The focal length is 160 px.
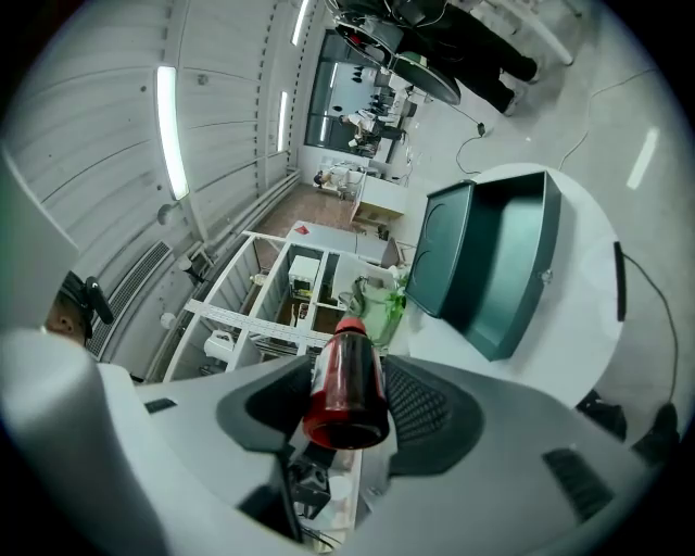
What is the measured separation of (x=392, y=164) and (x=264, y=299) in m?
3.918

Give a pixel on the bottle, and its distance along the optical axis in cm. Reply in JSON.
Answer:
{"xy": [344, 387], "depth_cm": 7.5}

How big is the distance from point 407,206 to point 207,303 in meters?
2.589

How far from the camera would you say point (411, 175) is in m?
2.241

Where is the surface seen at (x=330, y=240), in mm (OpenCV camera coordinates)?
(-195, -408, 1893)

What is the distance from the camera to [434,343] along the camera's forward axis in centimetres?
33.9

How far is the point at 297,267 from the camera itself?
1507mm

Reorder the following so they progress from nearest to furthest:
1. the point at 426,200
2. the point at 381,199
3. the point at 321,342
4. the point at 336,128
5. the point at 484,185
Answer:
the point at 484,185, the point at 321,342, the point at 426,200, the point at 381,199, the point at 336,128

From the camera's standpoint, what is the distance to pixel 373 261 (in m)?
1.753

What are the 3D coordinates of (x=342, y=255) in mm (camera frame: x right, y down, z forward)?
(-30, -125, 1035)

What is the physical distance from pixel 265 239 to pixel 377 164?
3565 millimetres

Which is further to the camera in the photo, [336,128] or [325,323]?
[336,128]

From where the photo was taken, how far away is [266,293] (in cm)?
126.8

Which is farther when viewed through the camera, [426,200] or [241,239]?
[241,239]

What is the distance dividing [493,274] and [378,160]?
4.682m

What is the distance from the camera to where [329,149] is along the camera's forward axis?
378.7 cm

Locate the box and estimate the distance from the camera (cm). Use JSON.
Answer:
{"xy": [443, 251], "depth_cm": 27.6}

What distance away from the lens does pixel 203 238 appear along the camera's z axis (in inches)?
67.01

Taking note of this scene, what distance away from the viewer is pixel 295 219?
313.1 cm
